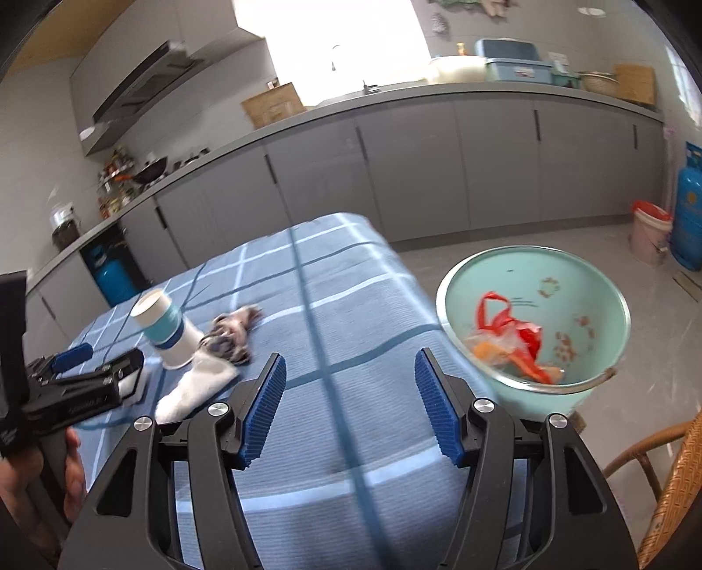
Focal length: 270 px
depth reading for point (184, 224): 134.0 cm.
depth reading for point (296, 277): 37.4 cm.
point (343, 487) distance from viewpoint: 13.3 cm.
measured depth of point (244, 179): 117.0 cm.
